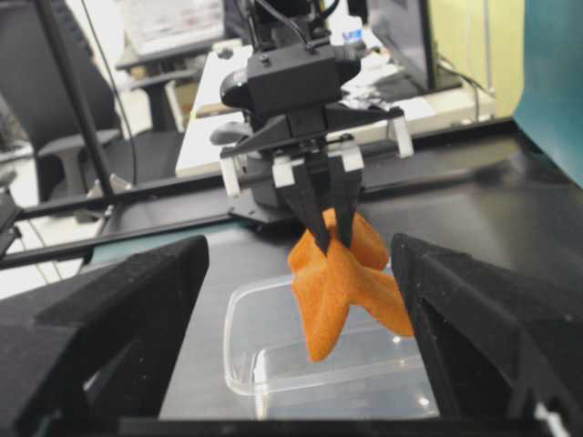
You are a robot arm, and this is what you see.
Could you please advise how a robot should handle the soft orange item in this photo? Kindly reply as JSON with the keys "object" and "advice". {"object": "orange cloth", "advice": "Pinch a fold of the fabric firmly, lift it slowly and keep the loose ends from catching on nearby edges."}
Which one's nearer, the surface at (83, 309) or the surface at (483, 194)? surface at (83, 309)
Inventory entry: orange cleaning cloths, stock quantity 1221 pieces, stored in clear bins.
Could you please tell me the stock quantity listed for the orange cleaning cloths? The listed stock quantity is 1221 pieces.
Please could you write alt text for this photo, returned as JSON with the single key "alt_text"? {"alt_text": "A black robot arm holds an orange cloth over a clear plastic container on a table, seen between two dark gripper jaws, with an office chair and desk behind."}
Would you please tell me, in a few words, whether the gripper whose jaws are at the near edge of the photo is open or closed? It is open.
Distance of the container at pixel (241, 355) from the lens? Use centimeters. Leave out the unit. 57.3
